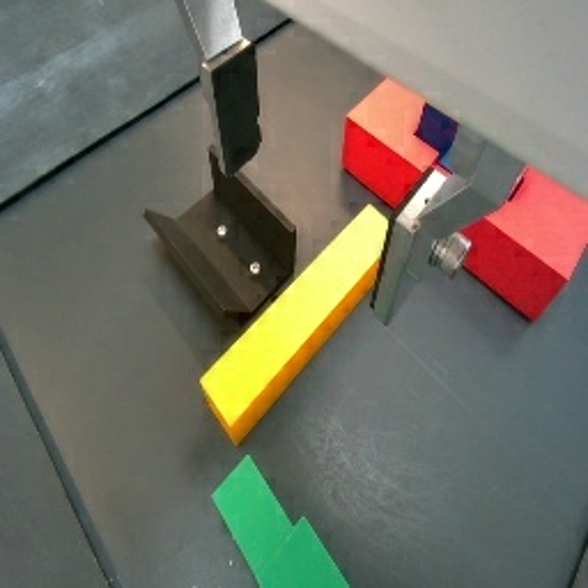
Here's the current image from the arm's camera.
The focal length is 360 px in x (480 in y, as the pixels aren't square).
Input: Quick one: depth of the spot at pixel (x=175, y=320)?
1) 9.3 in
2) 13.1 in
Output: 2) 13.1 in
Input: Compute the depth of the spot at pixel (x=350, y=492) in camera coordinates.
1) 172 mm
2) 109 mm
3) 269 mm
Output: 3) 269 mm
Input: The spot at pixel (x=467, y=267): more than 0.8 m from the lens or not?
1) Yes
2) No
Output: 2) No
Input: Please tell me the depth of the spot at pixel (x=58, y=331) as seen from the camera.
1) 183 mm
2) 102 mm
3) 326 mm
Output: 3) 326 mm
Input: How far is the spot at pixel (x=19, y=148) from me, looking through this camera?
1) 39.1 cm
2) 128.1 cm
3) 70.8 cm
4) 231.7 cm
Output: 1) 39.1 cm
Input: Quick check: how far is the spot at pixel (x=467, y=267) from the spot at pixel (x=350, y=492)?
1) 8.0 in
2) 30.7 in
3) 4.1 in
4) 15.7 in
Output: 1) 8.0 in
